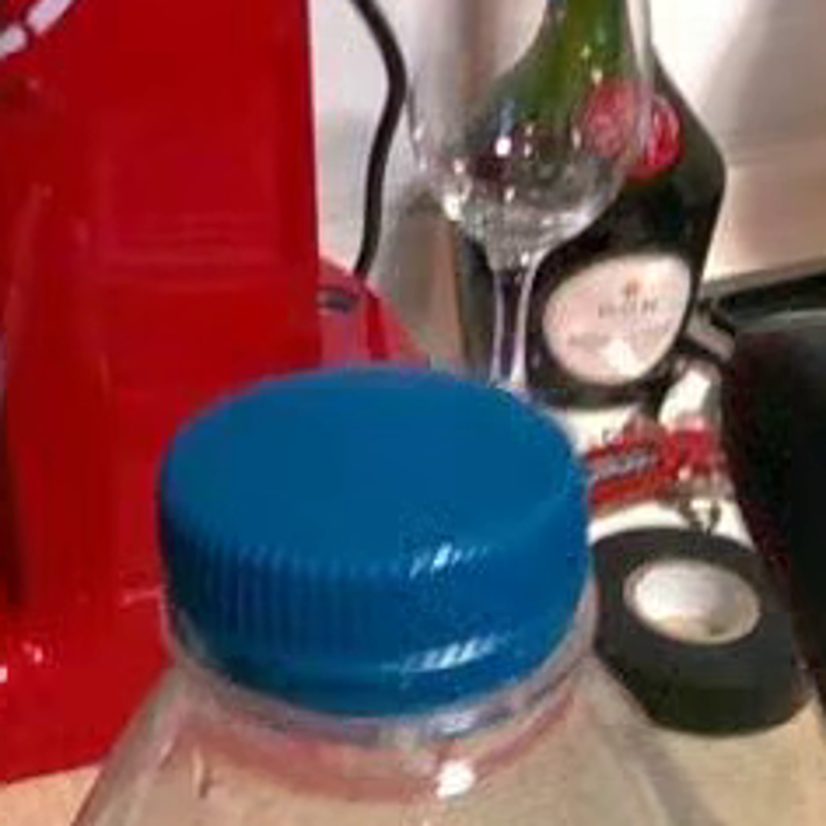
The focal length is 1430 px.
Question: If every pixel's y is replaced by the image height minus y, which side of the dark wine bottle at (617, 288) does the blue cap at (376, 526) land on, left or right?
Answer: Left.

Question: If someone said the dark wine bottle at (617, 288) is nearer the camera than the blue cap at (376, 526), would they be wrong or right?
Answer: Wrong.

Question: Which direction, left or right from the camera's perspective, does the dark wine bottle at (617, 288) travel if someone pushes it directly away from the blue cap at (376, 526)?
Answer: Right.

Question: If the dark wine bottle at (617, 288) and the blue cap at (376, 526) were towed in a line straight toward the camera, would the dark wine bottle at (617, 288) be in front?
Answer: No.

